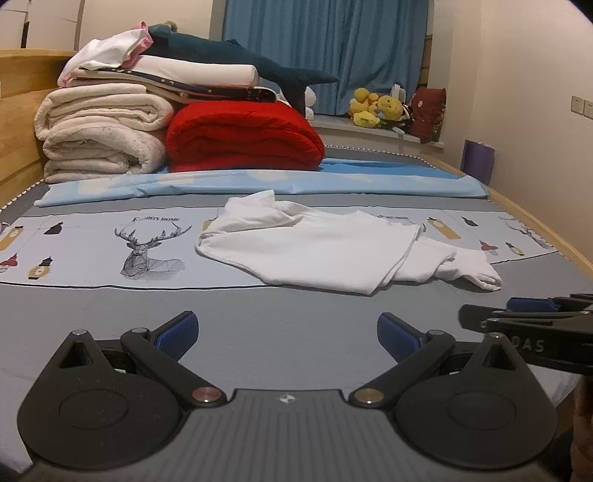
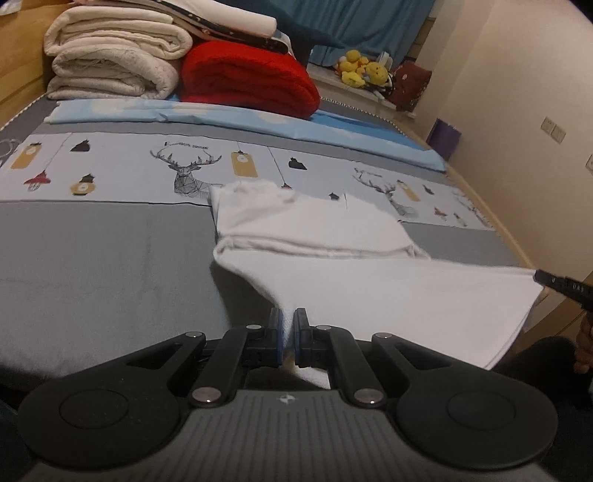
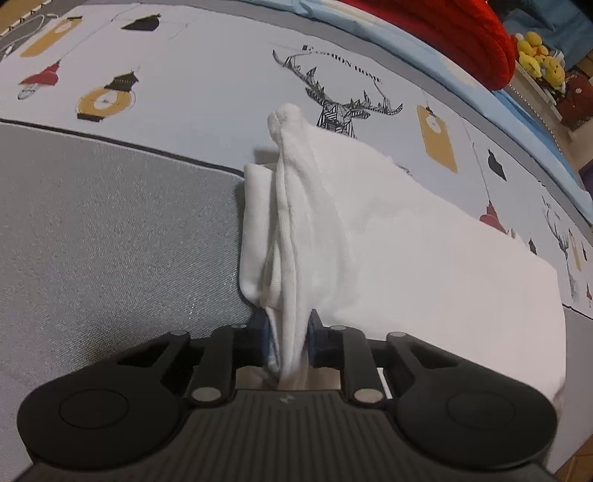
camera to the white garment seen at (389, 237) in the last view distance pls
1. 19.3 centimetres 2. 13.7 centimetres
1
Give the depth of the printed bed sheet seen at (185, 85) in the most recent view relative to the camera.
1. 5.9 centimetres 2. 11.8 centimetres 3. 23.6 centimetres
3
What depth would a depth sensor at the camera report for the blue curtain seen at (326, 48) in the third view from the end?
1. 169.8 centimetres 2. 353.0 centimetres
1
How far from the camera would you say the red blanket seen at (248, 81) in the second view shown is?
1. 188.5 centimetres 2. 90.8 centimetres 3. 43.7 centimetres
2
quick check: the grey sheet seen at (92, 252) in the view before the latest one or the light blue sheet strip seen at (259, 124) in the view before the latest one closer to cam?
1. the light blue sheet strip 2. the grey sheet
2
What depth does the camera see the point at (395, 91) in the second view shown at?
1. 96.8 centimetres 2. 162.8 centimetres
2
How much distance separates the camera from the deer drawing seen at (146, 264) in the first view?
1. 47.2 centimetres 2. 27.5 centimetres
1
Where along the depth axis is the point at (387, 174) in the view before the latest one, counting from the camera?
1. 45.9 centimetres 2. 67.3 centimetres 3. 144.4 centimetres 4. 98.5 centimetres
4
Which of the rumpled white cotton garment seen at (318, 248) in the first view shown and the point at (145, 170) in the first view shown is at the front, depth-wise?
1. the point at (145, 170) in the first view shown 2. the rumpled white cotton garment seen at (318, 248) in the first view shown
2
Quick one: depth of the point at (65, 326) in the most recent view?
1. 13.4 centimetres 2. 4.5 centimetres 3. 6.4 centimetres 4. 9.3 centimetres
1
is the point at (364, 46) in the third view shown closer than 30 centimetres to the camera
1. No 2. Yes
1
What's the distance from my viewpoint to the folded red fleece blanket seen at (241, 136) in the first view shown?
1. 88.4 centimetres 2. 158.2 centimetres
1
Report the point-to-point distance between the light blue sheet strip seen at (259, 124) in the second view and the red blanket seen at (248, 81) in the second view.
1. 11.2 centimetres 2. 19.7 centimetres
2
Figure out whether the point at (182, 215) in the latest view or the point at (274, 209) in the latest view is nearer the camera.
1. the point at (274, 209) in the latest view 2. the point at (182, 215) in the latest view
1
